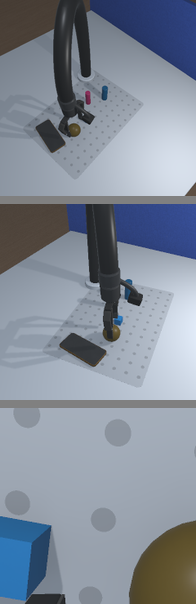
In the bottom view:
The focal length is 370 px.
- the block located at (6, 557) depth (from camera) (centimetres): 14.5
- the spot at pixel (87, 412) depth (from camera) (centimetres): 15.2
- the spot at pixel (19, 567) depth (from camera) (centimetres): 14.5
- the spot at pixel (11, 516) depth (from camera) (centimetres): 16.7
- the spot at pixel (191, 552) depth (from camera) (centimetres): 11.1
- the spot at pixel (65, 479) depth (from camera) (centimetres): 15.9
